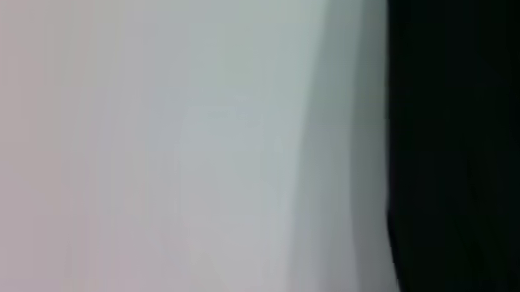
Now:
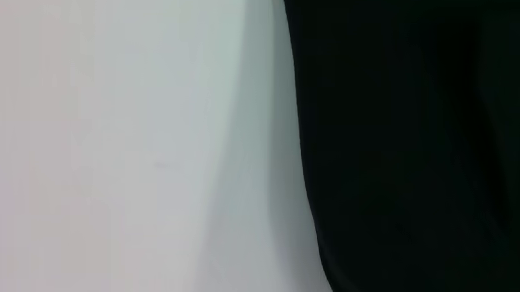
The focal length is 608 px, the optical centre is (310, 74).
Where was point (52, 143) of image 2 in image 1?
[146, 51]
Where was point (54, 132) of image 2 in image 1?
[149, 41]
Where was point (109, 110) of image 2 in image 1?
[201, 25]
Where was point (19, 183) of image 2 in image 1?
[114, 86]
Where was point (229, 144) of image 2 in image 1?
[314, 72]
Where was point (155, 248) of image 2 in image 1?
[238, 165]
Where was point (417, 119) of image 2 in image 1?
[506, 67]
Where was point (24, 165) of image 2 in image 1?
[119, 69]
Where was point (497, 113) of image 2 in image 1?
out of view
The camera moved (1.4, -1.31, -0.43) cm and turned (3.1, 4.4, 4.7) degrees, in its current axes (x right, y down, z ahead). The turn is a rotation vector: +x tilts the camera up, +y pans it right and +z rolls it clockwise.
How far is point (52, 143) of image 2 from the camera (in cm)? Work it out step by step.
In image 1: (146, 51)
Lens distortion: small
Without the rotation = (146, 51) rotated by (-3.1, -4.4, -4.7) degrees = (95, 100)
Shift in x = 95 - 52 = 43 px
Pixels from centre = 95 - 310 = -215 px
Depth = (focal length * move right - pixels from centre * move ahead) / shift = (608 * 1.4 - (-215) * (-0.43)) / 43 = (851.2 - 92.45) / 43 = 758.75 / 43 = 17.6 cm
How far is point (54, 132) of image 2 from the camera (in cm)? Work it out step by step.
In image 1: (149, 41)
Lens distortion: small
Without the rotation = (149, 41) rotated by (-3.1, -4.4, -4.7) degrees = (97, 89)
Shift in x = 97 - 54 = 43 px
Pixels from centre = 97 - 310 = -213 px
Depth = (focal length * move right - pixels from centre * move ahead) / shift = (608 * 1.4 - (-213) * (-0.43)) / 43 = (851.2 - 91.59) / 43 = 759.61 / 43 = 17.7 cm
